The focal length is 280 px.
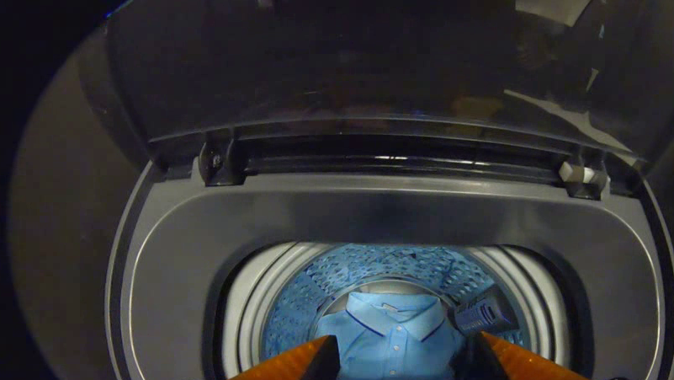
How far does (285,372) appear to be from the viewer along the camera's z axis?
0.097m

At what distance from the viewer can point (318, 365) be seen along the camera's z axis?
10.7cm

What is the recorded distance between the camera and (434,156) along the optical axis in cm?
14.2

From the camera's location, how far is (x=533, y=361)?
2.99 inches

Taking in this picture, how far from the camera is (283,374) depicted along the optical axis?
95 millimetres

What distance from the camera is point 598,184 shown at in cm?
10.4

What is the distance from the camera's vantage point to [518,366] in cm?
7.6

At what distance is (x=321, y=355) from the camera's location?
0.384 feet

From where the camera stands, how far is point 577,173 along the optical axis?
11.0cm
